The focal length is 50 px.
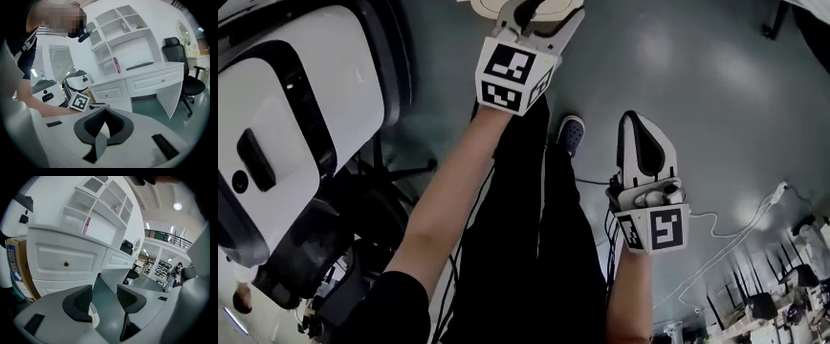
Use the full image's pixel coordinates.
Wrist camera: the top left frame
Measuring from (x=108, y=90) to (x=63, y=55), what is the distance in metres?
3.48

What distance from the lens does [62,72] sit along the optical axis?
430.1cm

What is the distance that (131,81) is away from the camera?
36.7 centimetres

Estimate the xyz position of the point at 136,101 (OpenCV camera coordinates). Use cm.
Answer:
(75.1, 47.9, 102.3)

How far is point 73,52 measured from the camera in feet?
4.91

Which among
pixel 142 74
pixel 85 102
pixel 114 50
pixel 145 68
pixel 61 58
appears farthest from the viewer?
pixel 61 58

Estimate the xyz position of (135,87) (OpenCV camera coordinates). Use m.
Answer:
(0.249, 0.048, 0.367)

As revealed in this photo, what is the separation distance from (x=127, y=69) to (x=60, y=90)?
46.93 inches

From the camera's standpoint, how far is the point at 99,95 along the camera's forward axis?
0.54 m

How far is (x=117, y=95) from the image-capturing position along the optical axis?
0.45 metres

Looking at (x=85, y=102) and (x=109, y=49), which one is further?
(x=109, y=49)

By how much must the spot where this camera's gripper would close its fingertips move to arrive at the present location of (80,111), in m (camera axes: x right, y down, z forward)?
(-0.093, 0.064, 0.062)

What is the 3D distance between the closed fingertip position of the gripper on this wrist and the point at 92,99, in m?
0.69

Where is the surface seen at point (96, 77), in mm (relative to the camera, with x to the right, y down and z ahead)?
(-227, -141, 1350)

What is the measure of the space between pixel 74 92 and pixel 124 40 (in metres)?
1.44

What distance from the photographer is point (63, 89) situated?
1.07m

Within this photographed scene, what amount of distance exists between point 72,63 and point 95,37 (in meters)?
4.25

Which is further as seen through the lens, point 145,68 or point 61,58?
point 61,58

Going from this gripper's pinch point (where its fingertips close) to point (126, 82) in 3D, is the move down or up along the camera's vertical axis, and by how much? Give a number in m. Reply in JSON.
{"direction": "up", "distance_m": 0.051}

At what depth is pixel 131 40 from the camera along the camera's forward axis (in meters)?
0.72

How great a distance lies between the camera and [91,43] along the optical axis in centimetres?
73.2

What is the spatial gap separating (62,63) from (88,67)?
332.4 centimetres

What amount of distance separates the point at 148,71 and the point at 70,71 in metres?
6.28

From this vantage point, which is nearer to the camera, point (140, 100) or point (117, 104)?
point (117, 104)

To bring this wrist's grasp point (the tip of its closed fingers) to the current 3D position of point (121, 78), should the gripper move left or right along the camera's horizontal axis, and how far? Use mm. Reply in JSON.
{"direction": "right", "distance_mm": 140}

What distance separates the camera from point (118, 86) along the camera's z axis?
0.42 meters

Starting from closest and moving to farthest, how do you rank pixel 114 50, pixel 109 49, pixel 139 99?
1. pixel 109 49
2. pixel 114 50
3. pixel 139 99
